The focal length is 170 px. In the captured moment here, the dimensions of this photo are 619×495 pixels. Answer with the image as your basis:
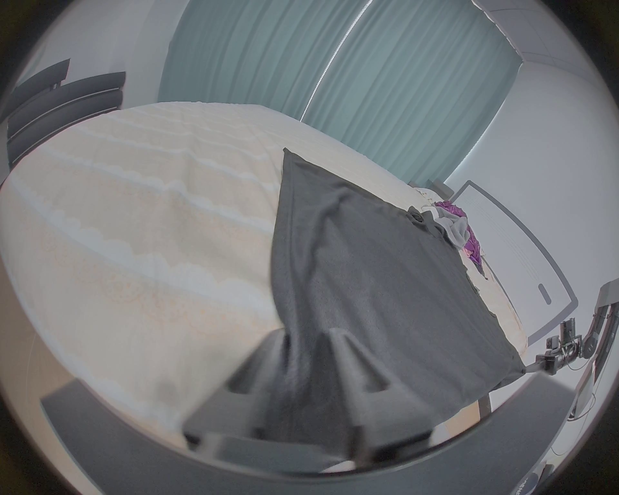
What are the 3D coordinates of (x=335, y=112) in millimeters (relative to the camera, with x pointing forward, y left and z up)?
(1239, -235, 1201)

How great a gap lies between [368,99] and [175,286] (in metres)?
1.778

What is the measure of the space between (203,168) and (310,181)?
15.0 centimetres

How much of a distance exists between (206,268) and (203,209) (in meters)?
0.059

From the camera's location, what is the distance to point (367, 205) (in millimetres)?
296

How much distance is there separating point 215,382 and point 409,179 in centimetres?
211.0

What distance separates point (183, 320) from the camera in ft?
0.239

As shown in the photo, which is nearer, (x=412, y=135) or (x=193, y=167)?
(x=193, y=167)

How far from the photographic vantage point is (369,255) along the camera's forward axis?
179 mm

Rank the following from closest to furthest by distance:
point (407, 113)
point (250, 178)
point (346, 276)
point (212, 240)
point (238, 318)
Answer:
point (238, 318) < point (212, 240) < point (346, 276) < point (250, 178) < point (407, 113)

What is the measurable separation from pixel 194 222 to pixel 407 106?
1.875 meters

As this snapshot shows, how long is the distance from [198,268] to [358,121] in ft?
5.685

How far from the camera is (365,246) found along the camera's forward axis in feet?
0.622

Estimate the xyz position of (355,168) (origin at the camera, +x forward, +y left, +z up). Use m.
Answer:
(0.542, -0.162, 0.278)

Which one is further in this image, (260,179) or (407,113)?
(407,113)

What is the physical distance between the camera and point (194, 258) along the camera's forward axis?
0.098 m

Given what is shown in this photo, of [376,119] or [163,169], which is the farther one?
[376,119]

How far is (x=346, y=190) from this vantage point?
0.977ft

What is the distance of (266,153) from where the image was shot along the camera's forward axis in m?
0.257

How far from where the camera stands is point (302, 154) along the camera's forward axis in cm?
35.1

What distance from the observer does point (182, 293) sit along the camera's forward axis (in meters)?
0.081

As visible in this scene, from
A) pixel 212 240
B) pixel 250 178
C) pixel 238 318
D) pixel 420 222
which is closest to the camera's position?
pixel 238 318

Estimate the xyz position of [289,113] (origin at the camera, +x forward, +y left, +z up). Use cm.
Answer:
(127.4, 18.6, 121.8)
